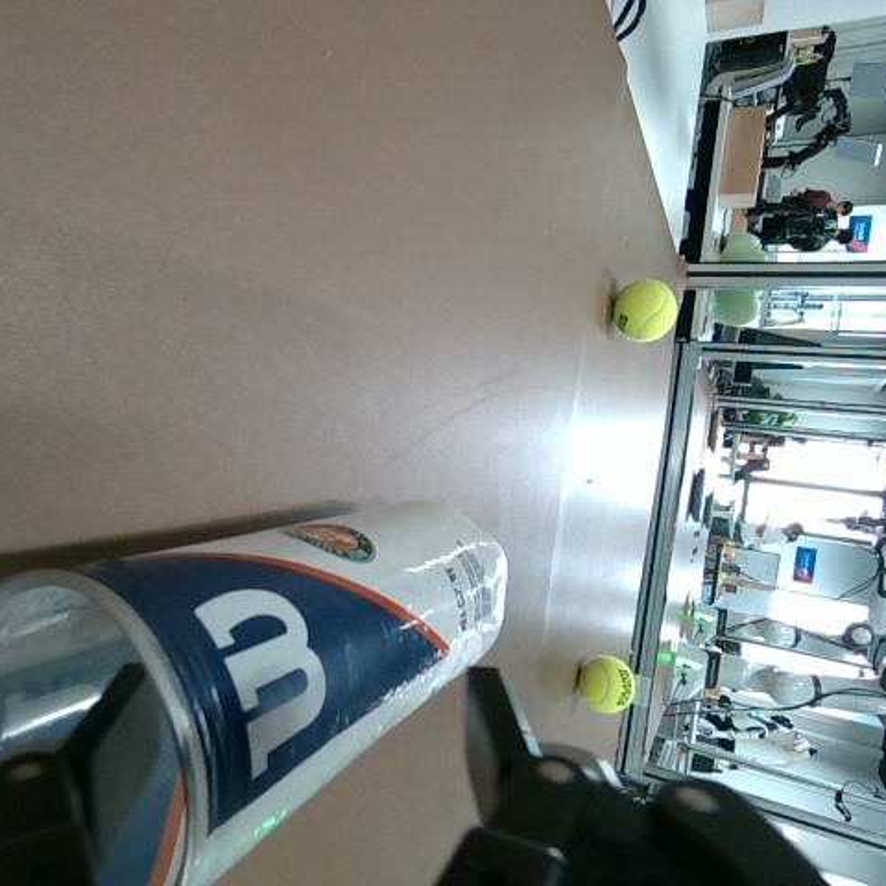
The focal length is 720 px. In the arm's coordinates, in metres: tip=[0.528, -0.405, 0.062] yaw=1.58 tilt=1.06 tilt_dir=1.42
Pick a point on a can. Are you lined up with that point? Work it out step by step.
Can: pixel (287, 645)
Spot straight below the gripper: (311, 721)
Gap right in the picture ≈ 0.001 m
Gap up in the picture ≈ 0.016 m
Picture right, in the arm's axes = (cos(yaw), sin(yaw)) = (cos(1.58), sin(1.58)) = (-0.009, 1.000)
Picture up, in the arm's axes = (-sin(yaw), cos(yaw)) = (-1.000, -0.009)
Move = gap right * picture right + gap up * picture up = 0.001 * (-0.009, 1.000) + 0.016 * (-1.000, -0.009) = (-0.016, 0.001) m
Target = tip + move = (0.528, -0.405) + (-0.016, 0.001) = (0.512, -0.404) m
Distance to move = sqrt((-0.016)^2 + 0.001^2) = 0.016 m
Lined up (within 0.02 m)? 0.016 < 0.02, so yes
